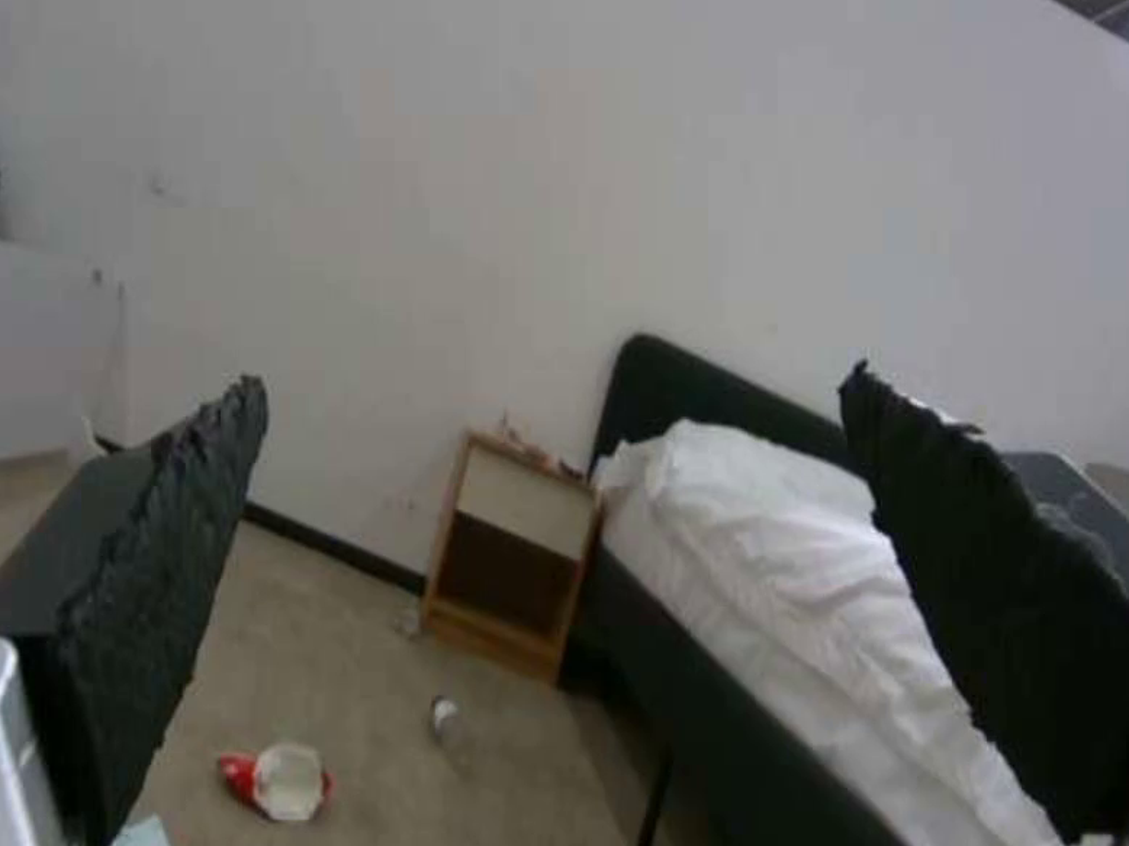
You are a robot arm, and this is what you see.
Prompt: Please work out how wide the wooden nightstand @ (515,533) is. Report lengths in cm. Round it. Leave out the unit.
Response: 41

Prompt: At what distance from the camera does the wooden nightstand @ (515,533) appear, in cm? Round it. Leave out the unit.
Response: 194

